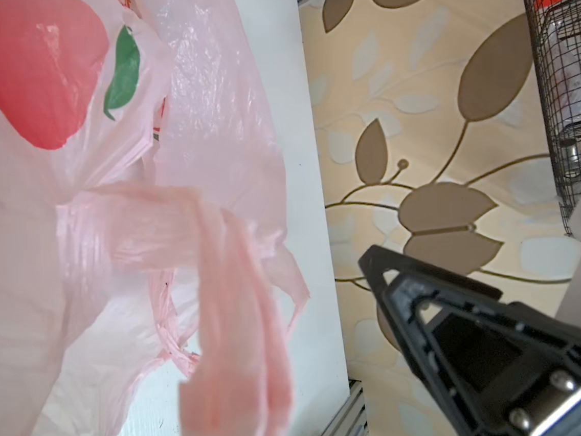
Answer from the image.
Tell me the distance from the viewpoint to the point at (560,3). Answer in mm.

About 489 mm.

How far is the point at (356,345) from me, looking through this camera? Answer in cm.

Approximately 70.2 cm.

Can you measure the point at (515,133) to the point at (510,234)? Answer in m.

About 0.141 m, straight-line.

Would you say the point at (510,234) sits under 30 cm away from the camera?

No.

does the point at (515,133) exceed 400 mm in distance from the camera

Yes.

